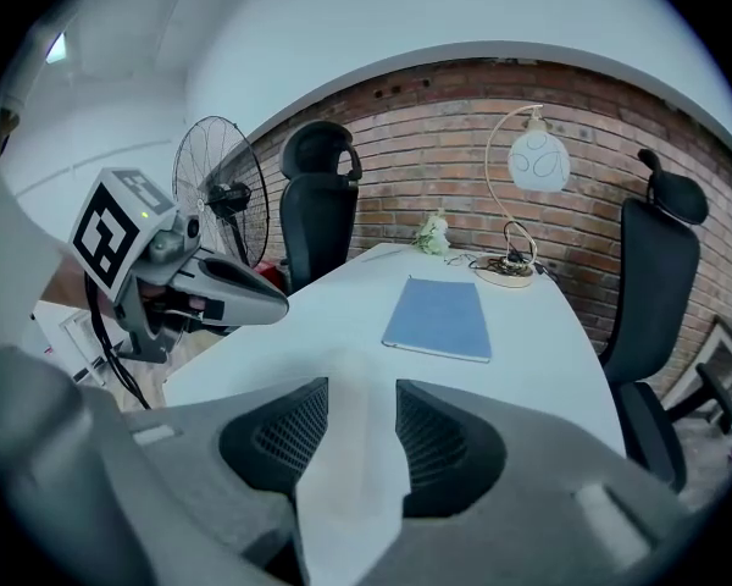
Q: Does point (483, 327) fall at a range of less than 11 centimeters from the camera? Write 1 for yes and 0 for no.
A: 0
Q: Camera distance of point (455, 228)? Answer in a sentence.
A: Judging by eye, point (455, 228) is 64.5 centimeters from the camera.
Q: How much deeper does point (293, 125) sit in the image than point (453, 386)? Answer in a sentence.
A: Along the optical axis, point (293, 125) is offset behind point (453, 386) by 57.5 centimeters.
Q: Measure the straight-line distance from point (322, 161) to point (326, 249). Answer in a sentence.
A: The distance from point (322, 161) to point (326, 249) is 26.3 centimeters.
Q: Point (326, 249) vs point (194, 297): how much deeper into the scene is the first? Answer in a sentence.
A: The front-to-back separation from point (194, 297) back to point (326, 249) is 44.6 centimeters.
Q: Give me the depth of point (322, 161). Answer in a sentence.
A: The distance between the lens and point (322, 161) is 46.0 centimeters.
